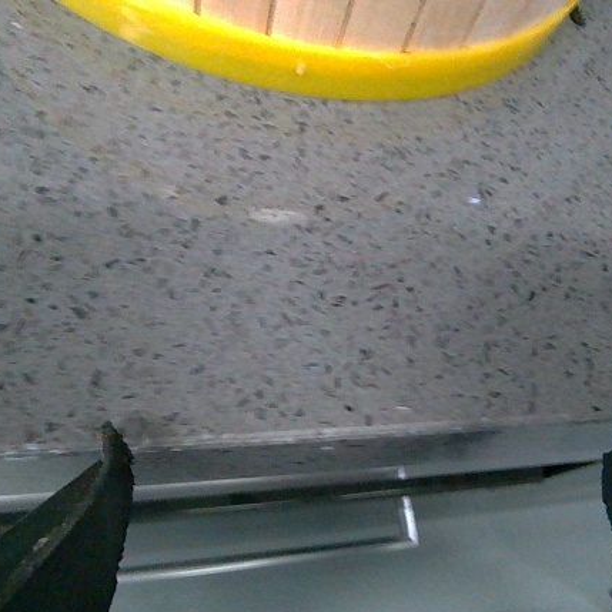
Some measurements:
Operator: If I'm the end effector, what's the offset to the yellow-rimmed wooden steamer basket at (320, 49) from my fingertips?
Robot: Using the gripper's own axes, the move from the fingertips to the yellow-rimmed wooden steamer basket is 0.7 centimetres to the left, 6.4 centimetres up and 8.2 centimetres forward.
